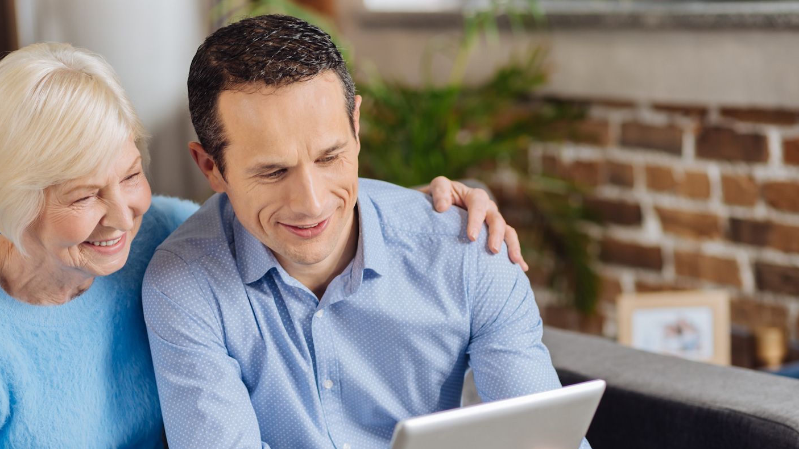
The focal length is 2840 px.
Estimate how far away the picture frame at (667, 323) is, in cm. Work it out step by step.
Opposite edges: (617, 328), (730, 328)
Physical size ≈ 14.2 cm
Size in the image = 730 − 617 = 113 px
Depth = focal length × physical size / size in the image = 2840 × 14.2 / 113 = 356.9 cm
